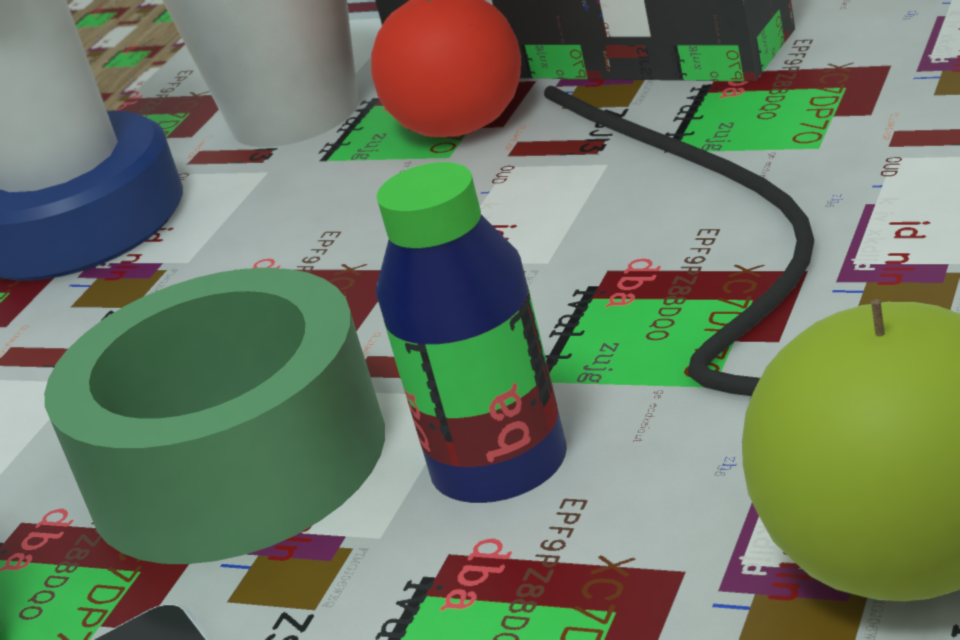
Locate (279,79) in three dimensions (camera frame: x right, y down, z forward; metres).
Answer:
(-0.092, -0.111, 0.845)

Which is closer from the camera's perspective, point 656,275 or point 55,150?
point 656,275

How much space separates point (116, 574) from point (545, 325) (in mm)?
181

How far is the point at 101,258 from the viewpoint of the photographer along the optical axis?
2.624ft

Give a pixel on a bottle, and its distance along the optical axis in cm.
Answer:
(465, 339), 56.3 cm

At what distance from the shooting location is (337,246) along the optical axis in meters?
0.770

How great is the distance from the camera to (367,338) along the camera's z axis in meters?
0.701

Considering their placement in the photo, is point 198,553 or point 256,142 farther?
point 256,142

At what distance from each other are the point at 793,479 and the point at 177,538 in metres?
0.217

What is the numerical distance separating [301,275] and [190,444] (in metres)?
0.097

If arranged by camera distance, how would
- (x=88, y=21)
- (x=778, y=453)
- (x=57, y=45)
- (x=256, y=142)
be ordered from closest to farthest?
(x=778, y=453)
(x=57, y=45)
(x=256, y=142)
(x=88, y=21)

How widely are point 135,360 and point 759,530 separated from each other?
23.4 centimetres

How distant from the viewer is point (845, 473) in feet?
1.553

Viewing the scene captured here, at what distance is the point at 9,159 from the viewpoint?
0.795 m

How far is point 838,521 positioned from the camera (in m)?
0.478

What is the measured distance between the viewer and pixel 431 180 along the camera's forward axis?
1.850 feet

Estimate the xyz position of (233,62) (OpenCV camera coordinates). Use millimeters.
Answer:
(-113, -118, 840)

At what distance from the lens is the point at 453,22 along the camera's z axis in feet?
2.616
